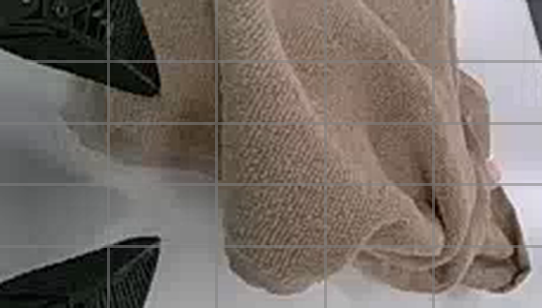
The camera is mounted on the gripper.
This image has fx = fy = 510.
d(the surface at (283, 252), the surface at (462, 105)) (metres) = 0.220
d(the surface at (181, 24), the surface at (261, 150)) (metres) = 0.067
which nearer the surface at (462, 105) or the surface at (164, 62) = surface at (164, 62)
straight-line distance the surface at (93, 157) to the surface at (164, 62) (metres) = 0.046
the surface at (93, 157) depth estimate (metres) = 0.206
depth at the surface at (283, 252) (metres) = 0.191
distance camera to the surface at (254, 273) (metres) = 0.192
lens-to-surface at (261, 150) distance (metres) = 0.190
